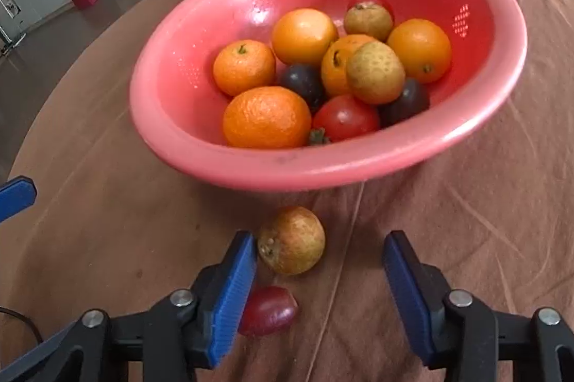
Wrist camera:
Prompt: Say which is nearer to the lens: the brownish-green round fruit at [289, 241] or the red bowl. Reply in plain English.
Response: When the brownish-green round fruit at [289, 241] and the red bowl are compared by distance to the camera, the closer is the brownish-green round fruit.

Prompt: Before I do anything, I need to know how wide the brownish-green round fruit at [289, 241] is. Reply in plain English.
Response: Measured across, the brownish-green round fruit at [289, 241] comes to 1.0 inches.

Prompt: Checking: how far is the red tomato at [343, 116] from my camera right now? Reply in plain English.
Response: The camera depth at the red tomato at [343, 116] is 5.1 inches.

